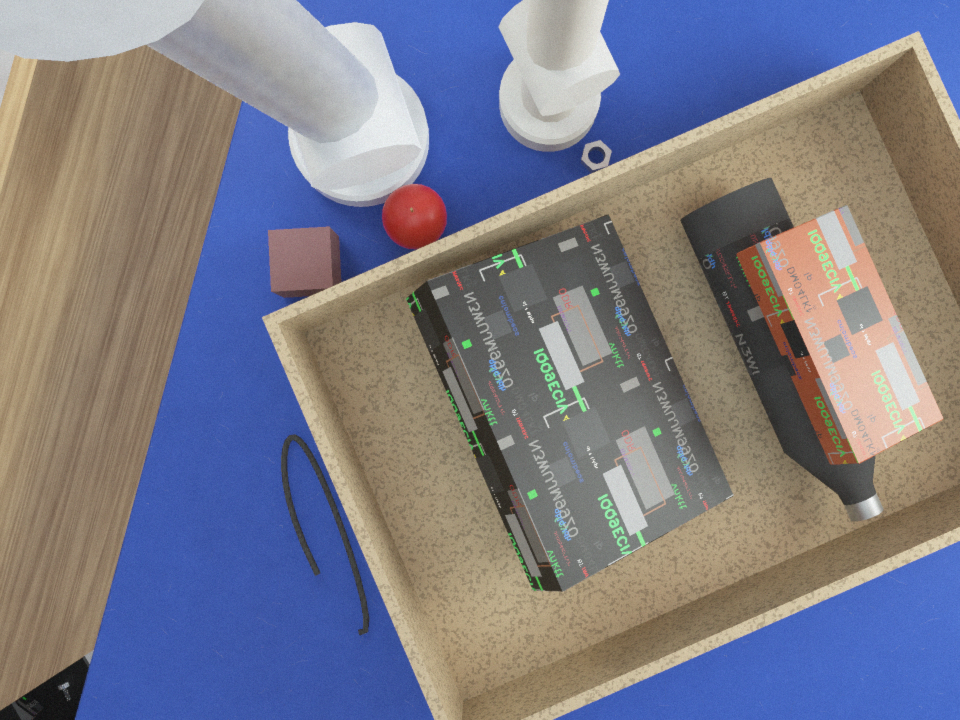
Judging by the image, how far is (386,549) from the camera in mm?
861

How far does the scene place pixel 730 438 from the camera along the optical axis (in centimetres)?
92.4

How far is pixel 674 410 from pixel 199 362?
44.8 centimetres

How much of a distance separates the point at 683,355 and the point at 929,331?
23.4cm

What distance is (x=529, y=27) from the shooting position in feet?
2.362

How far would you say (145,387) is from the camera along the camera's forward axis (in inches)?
51.17

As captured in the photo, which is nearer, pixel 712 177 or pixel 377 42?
pixel 377 42

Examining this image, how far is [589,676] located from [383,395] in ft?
1.034

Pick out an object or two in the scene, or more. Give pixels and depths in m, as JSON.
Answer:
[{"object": "nut", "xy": [600, 148], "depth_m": 0.927}]

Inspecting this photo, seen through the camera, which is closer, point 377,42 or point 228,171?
point 377,42

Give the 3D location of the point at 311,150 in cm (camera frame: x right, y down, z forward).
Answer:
(-13.9, -17.3, 80.5)

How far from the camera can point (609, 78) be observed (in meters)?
0.789

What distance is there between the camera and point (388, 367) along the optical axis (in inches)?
36.57

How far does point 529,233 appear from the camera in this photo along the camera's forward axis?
927mm

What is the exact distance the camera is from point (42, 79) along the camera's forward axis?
849 millimetres

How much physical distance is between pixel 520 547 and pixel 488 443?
96 mm

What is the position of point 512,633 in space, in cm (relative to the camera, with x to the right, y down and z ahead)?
(3.1, 25.8, 91.9)

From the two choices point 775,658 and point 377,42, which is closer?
point 377,42
